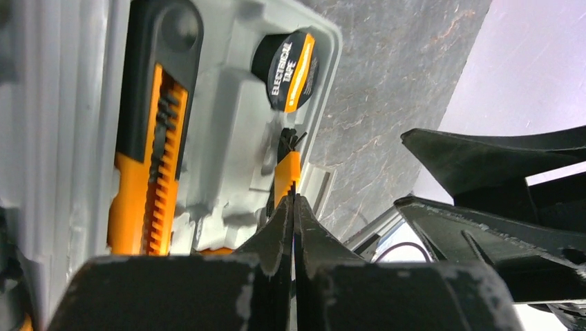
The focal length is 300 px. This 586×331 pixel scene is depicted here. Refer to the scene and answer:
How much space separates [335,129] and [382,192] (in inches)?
9.21

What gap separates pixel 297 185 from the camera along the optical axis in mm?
156

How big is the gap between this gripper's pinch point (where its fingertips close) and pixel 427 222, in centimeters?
7.6

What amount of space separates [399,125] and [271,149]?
0.259 m

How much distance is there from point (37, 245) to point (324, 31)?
0.150 metres

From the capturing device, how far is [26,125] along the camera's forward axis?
79 millimetres

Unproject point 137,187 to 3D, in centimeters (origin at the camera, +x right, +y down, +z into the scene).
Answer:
(-5.8, 0.8, 10.8)

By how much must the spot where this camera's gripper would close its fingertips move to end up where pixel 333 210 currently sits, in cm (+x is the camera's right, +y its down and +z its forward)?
(4.1, 3.0, 18.3)

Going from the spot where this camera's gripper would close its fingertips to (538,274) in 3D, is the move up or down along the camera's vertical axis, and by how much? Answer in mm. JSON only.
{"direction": "down", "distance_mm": 41}

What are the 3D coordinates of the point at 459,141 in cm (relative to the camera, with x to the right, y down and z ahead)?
(10.7, -1.7, 19.6)

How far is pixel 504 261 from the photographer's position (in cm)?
16.5

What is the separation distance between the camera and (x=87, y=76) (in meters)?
0.085

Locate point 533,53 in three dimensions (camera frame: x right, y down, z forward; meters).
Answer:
(0.404, -0.195, 0.509)

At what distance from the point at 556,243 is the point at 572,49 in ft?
1.692

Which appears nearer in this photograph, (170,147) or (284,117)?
(170,147)

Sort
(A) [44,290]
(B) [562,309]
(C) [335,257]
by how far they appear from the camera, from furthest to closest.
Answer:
(B) [562,309], (A) [44,290], (C) [335,257]

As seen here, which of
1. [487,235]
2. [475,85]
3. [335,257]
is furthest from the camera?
[475,85]

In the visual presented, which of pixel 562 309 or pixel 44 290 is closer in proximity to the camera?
pixel 44 290

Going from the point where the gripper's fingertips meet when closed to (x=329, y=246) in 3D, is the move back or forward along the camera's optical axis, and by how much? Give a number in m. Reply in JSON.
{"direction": "back", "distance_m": 0.064}

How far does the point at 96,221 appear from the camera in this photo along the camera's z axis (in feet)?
0.333

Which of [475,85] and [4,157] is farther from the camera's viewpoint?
[475,85]

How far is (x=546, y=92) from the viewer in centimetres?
51.0

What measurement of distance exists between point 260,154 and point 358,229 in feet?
1.026

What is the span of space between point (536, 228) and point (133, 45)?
19.4cm

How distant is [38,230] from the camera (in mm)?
89

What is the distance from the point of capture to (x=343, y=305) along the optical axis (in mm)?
31

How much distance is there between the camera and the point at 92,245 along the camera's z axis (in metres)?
0.104
